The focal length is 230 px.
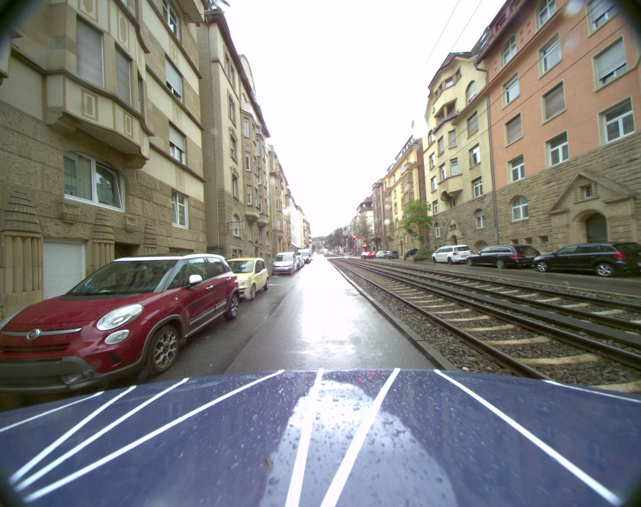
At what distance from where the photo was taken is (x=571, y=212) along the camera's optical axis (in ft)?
47.1

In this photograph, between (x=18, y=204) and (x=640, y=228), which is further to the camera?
(x=640, y=228)

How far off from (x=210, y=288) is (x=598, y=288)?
41.1 ft

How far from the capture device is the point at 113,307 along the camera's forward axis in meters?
3.05

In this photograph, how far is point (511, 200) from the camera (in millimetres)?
18866

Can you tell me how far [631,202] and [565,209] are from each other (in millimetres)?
3167

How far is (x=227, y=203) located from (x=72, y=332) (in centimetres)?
1580

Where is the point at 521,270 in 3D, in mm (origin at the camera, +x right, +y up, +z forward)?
(12252, -880, 13794)

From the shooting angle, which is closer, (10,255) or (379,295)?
(10,255)

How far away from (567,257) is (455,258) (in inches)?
336

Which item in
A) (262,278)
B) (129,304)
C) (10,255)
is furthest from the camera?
(262,278)

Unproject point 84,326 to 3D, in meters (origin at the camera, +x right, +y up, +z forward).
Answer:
(-2.70, -0.80, 2.56)

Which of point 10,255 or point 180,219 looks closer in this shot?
point 10,255

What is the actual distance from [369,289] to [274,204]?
29075 millimetres

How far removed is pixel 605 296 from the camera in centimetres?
664

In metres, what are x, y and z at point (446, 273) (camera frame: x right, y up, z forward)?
(7.56, -1.03, 13.60)

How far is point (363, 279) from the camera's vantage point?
14313 mm

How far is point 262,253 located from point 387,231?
33981mm

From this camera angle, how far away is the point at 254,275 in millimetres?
8533

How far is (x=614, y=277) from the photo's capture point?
9.76 meters

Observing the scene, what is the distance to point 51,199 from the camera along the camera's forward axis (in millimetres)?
5766

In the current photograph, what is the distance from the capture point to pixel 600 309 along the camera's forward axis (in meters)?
5.53

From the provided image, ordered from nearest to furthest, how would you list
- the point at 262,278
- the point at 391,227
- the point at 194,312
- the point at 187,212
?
1. the point at 194,312
2. the point at 262,278
3. the point at 187,212
4. the point at 391,227
